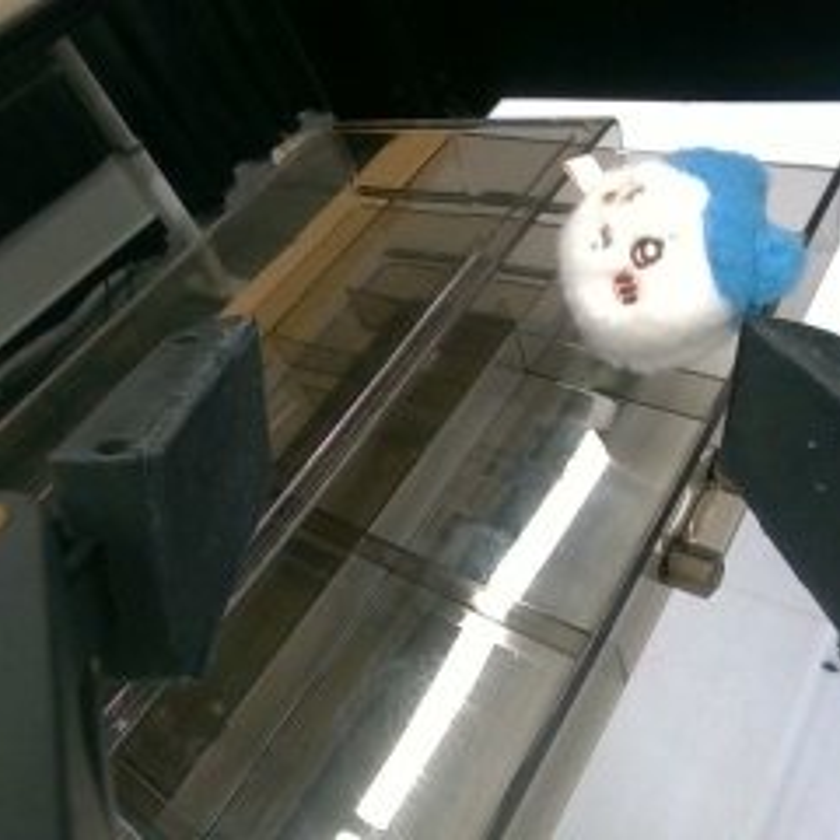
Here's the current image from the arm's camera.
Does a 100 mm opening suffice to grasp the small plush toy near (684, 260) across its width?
yes
